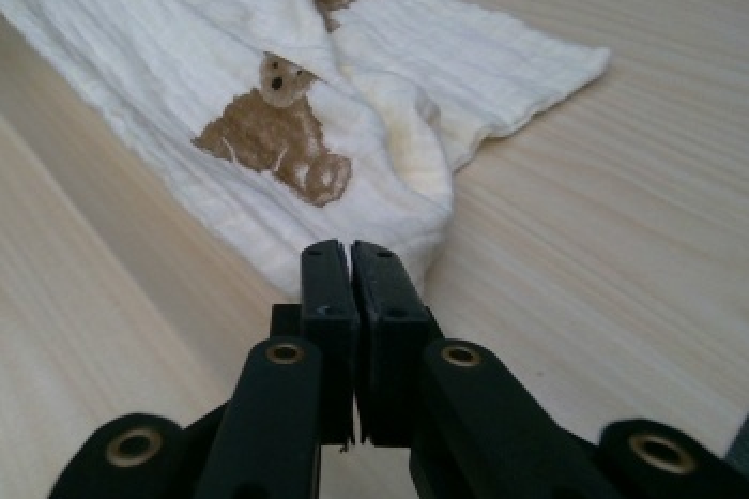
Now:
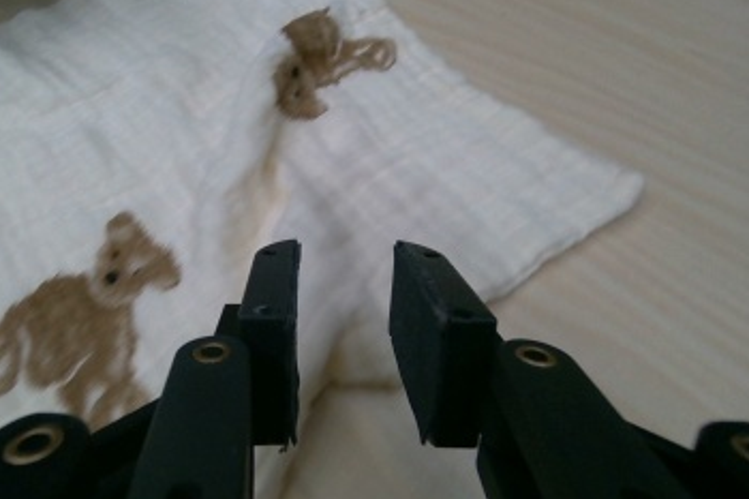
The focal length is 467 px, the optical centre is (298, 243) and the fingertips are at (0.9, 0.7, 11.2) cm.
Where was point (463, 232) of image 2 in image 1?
[464, 101]
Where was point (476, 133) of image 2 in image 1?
[468, 33]
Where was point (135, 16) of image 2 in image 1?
out of view
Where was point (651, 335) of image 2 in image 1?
[625, 161]
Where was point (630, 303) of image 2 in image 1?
[606, 140]
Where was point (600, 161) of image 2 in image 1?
[574, 44]
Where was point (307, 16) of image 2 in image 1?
out of view
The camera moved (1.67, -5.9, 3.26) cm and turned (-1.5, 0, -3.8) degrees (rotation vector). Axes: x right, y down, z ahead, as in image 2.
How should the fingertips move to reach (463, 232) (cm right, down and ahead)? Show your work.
Match in image 1: (464, 101)
Lens distortion: small
With the camera's turn undone = (464, 101) rotated by (1.5, 0, 3.8) degrees = (475, 99)
Disparity in y = 99 - 232 = -133 px
Pixels from centre = 99 - 243 = -144 px
Depth = (focal length * move down - pixels from centre * move ahead) / disparity = (467 * (-5.9) - (-144) * 3.26) / (-133) = (-2755.3 - (-469.44)) / (-133) = -2285.86 / (-133) = 17.2 cm
Right of the camera = (x - centre x) * depth / focal length = (463 - 298) * 17.2 / 467 = 6.1 cm
Down from the camera = (y - centre y) * depth / focal length = (232 - 243) * 17.2 / 467 = -0.4 cm
From the fingertips = (right, down, depth) - fingertips = (6.1, -0.4, 17.2) - (0.9, 0.7, 11.2) = (5.2, -1.1, 6.0) cm
Is that point where the fingertips would close? no
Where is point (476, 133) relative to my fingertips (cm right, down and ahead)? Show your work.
Match in image 1: (468, 33)
Lens distortion: small
With the camera's turn undone = (468, 33) rotated by (1.5, 0, 3.8) degrees = (484, 30)
Disparity in y = 30 - 133 = -103 px
Pixels from centre = 30 - 243 = -213 px
Depth = (focal length * move down - pixels from centre * move ahead) / disparity = (467 * (-5.9) - (-213) * 3.26) / (-103) = (-2755.3 - (-694.38)) / (-103) = -2060.92 / (-103) = 20.0 cm
Right of the camera = (x - centre x) * depth / focal length = (476 - 298) * 20.0 / 467 = 7.6 cm
Down from the camera = (y - centre y) * depth / focal length = (133 - 243) * 20.0 / 467 = -4.7 cm
From the fingertips = (right, down, depth) - fingertips = (7.6, -4.7, 20.0) - (0.9, 0.7, 11.2) = (6.7, -5.4, 8.8) cm
Is that point where the fingertips would close? no
